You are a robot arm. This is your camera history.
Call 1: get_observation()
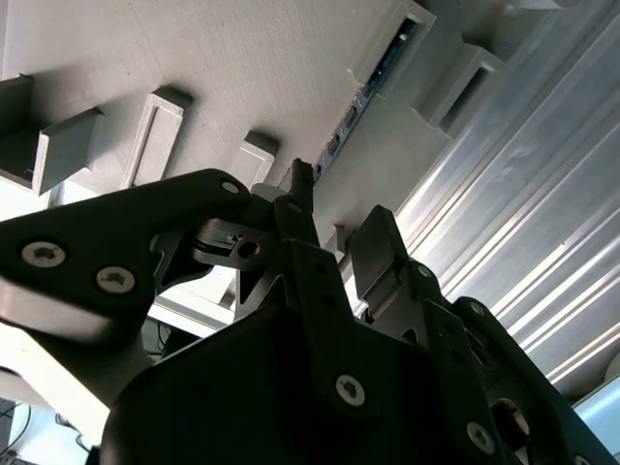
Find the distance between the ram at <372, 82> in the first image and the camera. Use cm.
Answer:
15.7
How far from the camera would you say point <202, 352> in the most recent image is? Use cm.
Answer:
6.7
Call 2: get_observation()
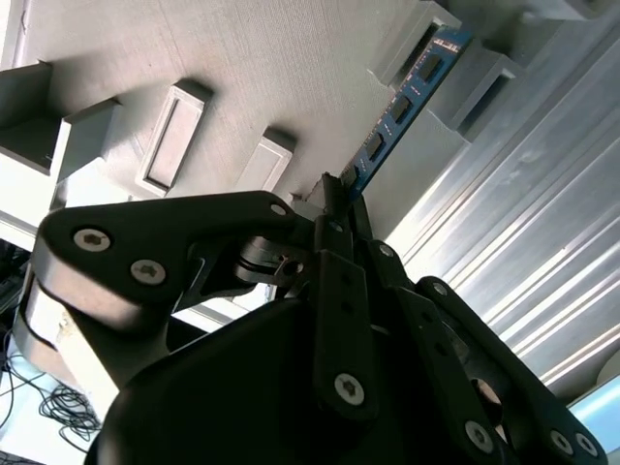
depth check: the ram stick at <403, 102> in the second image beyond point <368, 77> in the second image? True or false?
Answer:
false
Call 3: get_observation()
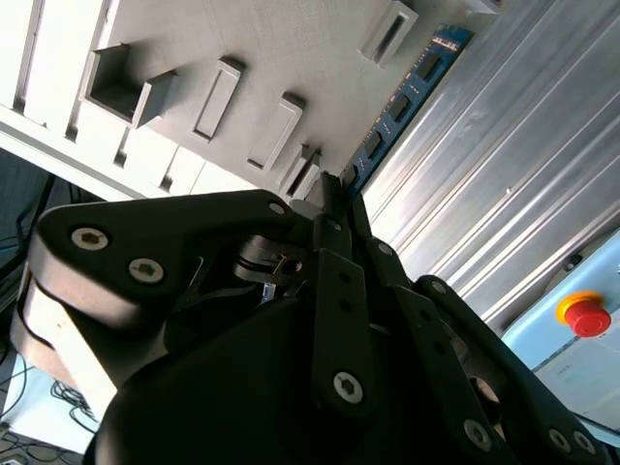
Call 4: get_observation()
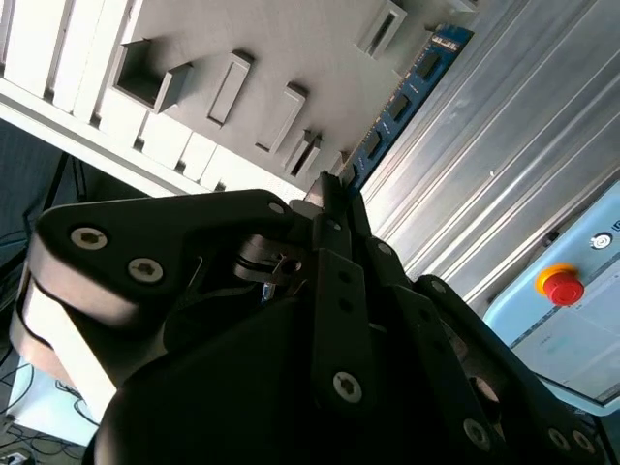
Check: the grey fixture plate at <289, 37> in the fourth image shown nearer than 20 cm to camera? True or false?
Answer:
false
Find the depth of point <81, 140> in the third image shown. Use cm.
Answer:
29.9
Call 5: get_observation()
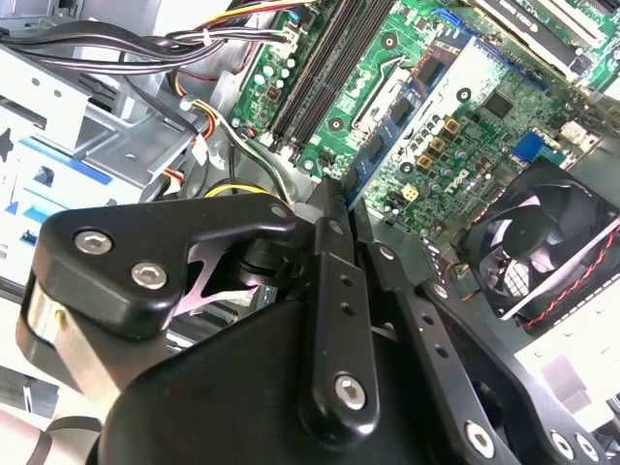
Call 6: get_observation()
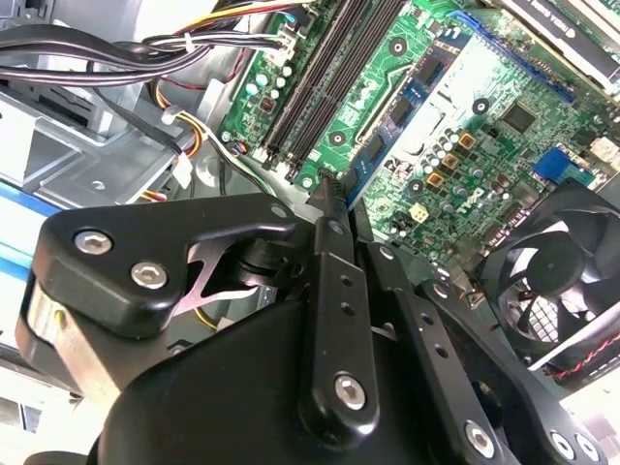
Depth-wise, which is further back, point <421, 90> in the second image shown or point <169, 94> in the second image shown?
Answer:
point <169, 94> in the second image shown
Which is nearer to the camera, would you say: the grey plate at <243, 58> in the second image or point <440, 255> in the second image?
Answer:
grey plate at <243, 58> in the second image
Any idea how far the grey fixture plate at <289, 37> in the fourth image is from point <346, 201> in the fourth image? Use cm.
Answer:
18.2
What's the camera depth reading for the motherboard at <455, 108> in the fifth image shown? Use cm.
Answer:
31.3
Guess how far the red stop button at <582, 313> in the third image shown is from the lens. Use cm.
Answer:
29.7
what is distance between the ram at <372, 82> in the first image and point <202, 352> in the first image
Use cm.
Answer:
12.9
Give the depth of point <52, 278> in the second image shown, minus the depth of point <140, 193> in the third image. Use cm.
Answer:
-24.9
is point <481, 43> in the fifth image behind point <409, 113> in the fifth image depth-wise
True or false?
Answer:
true
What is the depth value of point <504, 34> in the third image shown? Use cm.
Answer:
24.6
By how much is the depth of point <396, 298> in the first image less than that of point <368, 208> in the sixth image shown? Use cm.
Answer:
20.4
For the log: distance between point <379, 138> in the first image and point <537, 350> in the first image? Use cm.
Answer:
19.6
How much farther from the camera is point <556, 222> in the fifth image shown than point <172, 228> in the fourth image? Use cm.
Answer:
15.8
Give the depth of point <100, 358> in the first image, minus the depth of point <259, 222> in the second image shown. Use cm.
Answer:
-4.0
